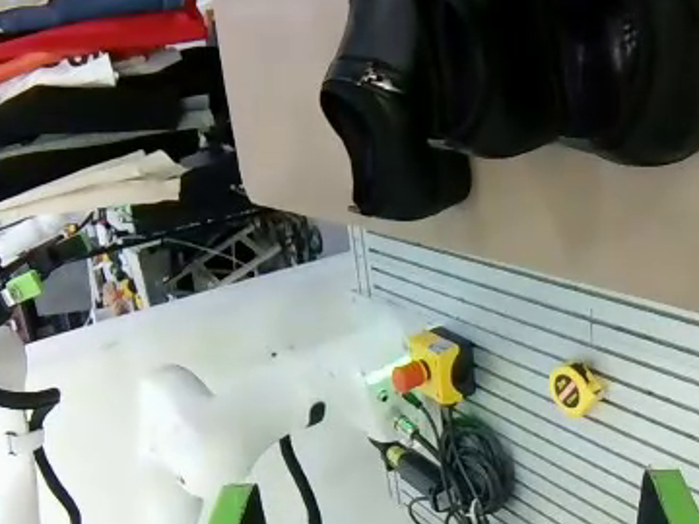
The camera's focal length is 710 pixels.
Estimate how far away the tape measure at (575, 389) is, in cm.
80.2
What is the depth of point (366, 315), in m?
1.09
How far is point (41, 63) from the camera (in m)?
1.50
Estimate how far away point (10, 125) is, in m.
1.53
